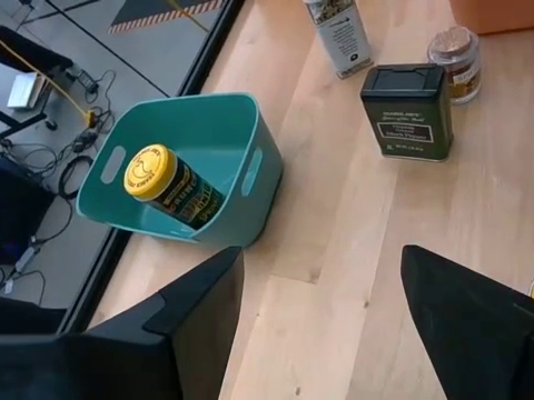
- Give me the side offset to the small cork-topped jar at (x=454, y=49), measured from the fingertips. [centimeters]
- 12 centimeters right to line up with the small cork-topped jar at (x=454, y=49).
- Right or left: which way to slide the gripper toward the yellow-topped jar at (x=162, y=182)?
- Pretty sure it's left.
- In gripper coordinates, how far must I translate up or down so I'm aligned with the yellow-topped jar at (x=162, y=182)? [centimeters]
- For the arm to point straight at the yellow-topped jar at (x=162, y=182), its up/down shift in the end effector's frame is 3 centimeters down.
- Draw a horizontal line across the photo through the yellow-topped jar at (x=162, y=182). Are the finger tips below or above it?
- In the photo, the finger tips are below the yellow-topped jar at (x=162, y=182).
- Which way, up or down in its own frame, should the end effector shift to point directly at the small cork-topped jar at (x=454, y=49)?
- In the end effector's frame, the vertical direction toward the small cork-topped jar at (x=454, y=49) is up.
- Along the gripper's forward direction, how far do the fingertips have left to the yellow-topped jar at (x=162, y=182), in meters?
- Roughly 0.18 meters ahead of the tips.
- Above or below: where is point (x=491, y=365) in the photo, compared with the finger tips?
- Point (x=491, y=365) appears below the finger tips in the photo.
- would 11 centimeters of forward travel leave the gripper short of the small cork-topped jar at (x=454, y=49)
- Yes
